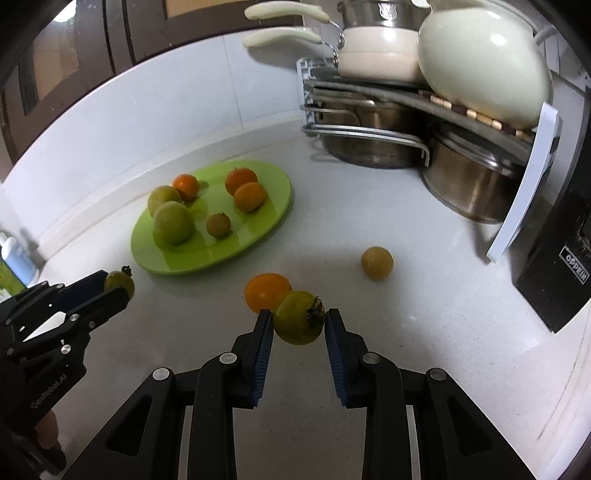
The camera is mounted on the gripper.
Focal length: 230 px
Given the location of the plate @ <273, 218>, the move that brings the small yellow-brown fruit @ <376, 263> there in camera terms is 8.7 cm left, 4.3 cm up and 5.3 cm forward.
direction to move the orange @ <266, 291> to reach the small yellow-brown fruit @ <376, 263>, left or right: right
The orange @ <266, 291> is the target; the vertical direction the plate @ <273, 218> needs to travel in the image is down.
